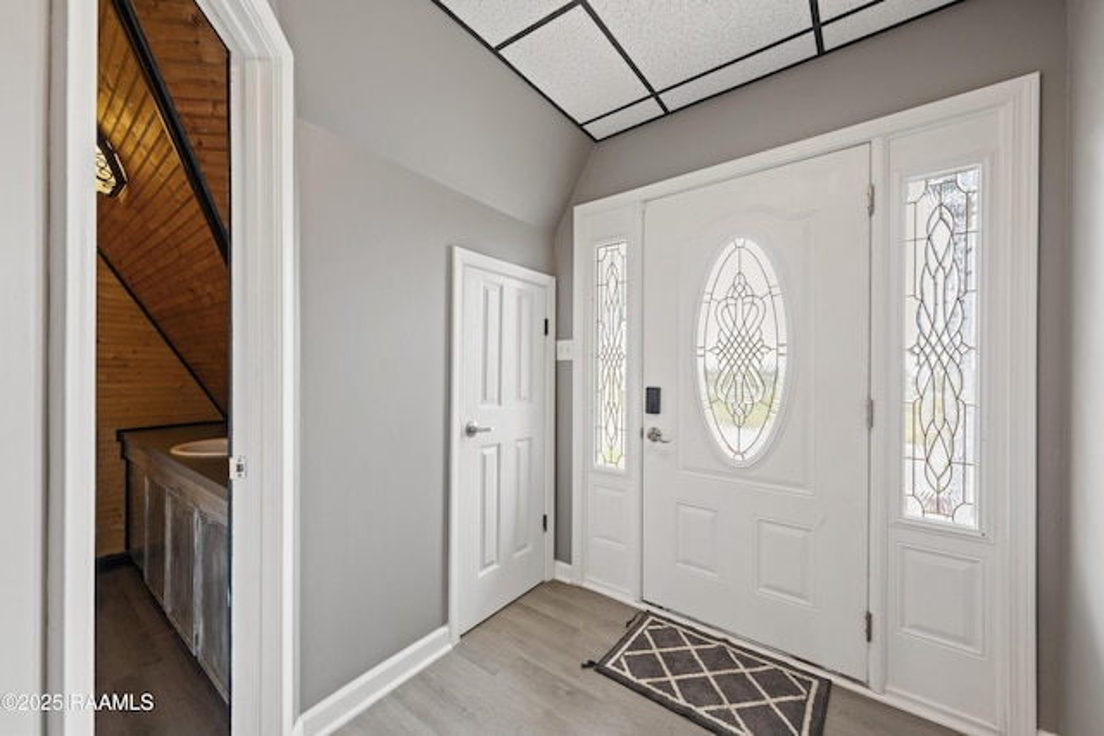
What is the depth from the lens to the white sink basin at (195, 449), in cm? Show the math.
Edge pixels: (170, 450), (228, 447)
True span across the view ~ 30.2 cm
Span in pixels = sqrt((228 - 170)**2 + (450 - 447)**2) = 58 px
Focal length ~ 440 px
Distance from the camera = focal length * true span / span in pixels = 440 * 30.2 / 58 = 229.1 cm
